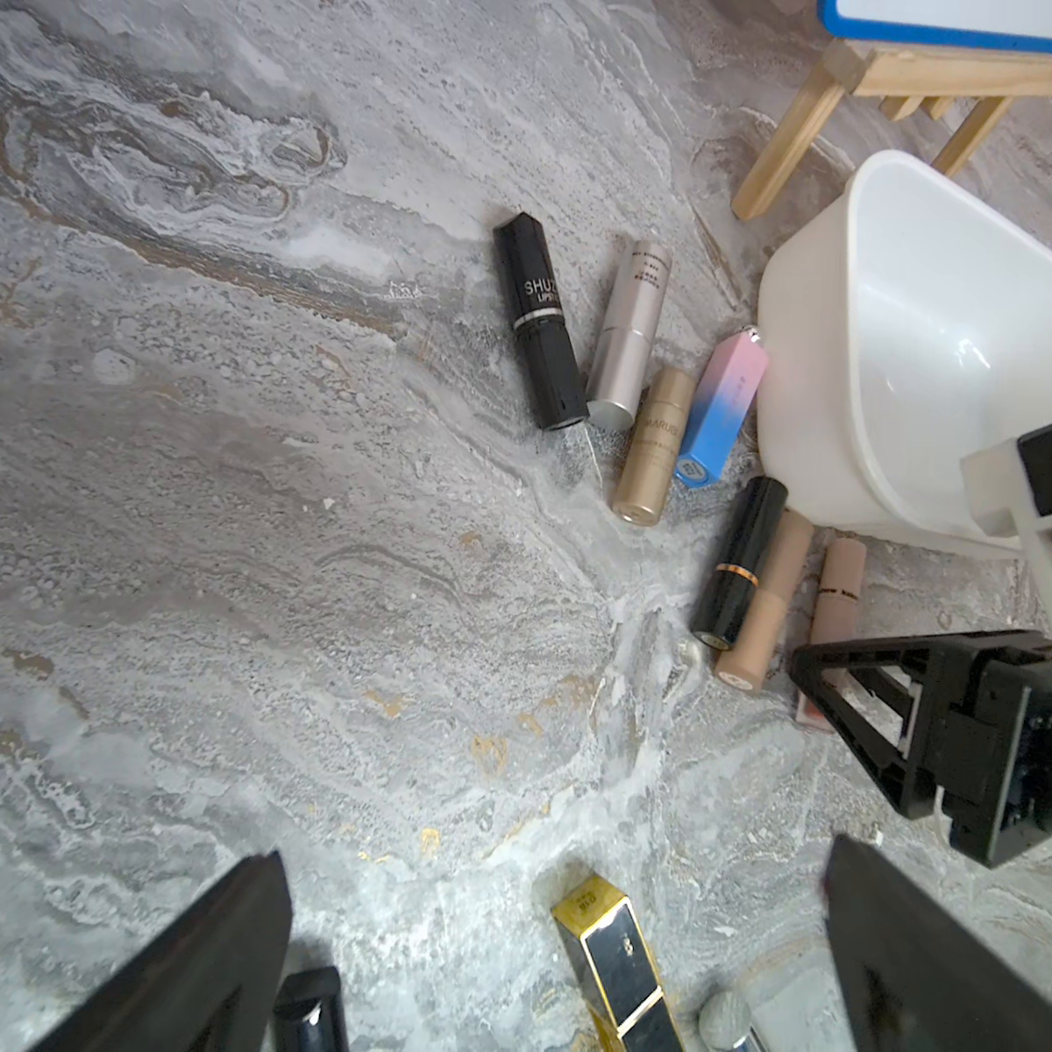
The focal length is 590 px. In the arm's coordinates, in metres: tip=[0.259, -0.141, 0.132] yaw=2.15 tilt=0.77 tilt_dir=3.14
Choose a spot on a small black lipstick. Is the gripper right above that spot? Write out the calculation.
Small black lipstick: at (531, 287)
Where the gripper would land: (390, 749)
Gap right in the image ≈ 0.042 m
Gap up in the image ≈ 0.157 m
Image right, in the arm's axes = (cos(yaw), sin(yaw)) = (cos(2.15), sin(2.15)) = (-0.547, 0.837)
Image up, in the arm's axes = (-sin(yaw), cos(yaw)) = (-0.837, -0.547)
Move = gap right × image right + gap up × image up = 0.042 × (-0.547, 0.837) + 0.157 × (-0.837, -0.547) = (-0.154, -0.051) m
New position = tip + move = (0.259, -0.141) + (-0.154, -0.051) = (0.105, -0.192) m
Distance to move = √((-0.154)² + (-0.051)²) = 0.162 m
Lined up (within 0.02 m)? 0.162 ≥ 0.02, so no
